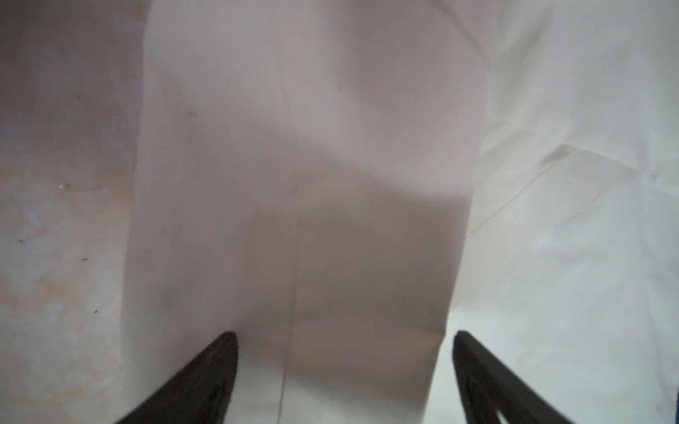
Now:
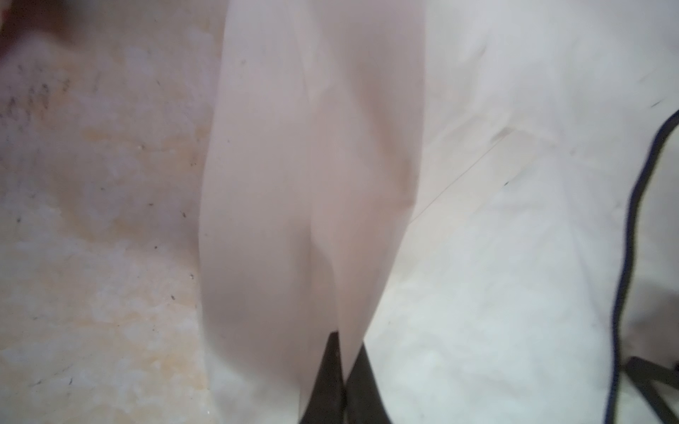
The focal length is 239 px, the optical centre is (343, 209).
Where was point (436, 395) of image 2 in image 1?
out of view
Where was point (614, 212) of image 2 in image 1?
out of view
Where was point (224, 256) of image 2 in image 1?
[181, 321]
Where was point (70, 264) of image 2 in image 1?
out of view
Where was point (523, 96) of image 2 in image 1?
[595, 98]
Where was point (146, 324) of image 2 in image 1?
[92, 402]
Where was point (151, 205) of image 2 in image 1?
[84, 260]
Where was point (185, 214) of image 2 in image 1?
[128, 271]
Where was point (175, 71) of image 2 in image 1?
[101, 79]
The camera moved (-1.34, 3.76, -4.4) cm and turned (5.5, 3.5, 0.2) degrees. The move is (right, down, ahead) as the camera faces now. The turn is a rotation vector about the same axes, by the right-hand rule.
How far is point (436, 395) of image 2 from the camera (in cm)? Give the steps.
Same point in image 1: out of view, so can't triangulate
Depth ≈ 16.8 cm
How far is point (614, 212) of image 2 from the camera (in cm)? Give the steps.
Same point in image 1: out of view, so can't triangulate
Depth ≈ 18.9 cm
